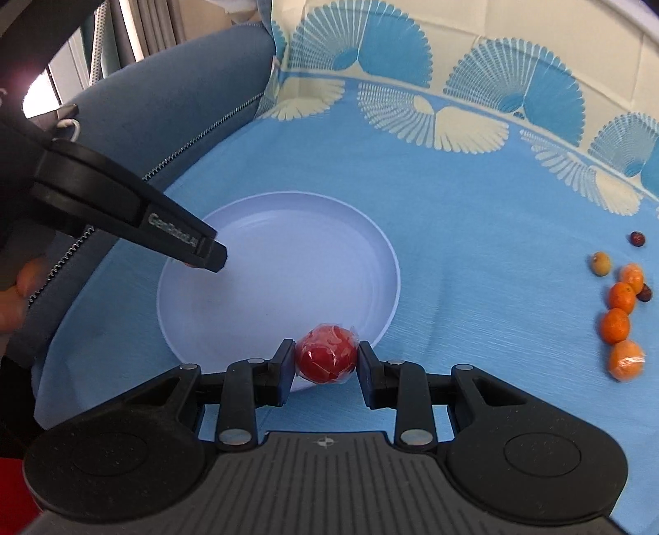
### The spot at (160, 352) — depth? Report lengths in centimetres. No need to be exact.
22

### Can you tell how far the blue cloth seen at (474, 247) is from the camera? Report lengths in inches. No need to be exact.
11

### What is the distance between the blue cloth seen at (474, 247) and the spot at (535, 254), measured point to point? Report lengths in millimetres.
76

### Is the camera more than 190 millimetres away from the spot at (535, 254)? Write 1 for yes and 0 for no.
1

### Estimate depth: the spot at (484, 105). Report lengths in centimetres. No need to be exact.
43

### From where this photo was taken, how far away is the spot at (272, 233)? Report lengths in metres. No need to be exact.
0.29

